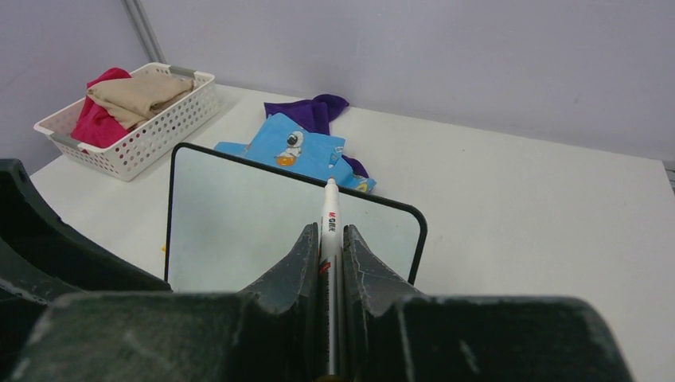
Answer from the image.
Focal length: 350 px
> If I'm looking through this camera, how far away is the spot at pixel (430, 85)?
0.693 metres.
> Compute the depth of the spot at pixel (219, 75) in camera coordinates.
0.886 metres.
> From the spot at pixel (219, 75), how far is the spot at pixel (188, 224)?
0.605 metres.
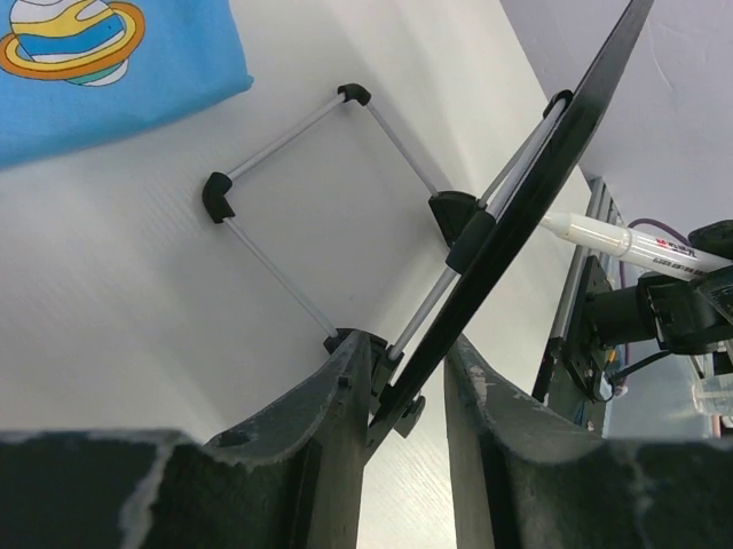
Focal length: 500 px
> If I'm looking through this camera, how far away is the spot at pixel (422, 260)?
0.363 metres.
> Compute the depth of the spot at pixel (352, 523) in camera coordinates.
0.099 metres.
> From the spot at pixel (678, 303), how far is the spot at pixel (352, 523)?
0.477 metres.
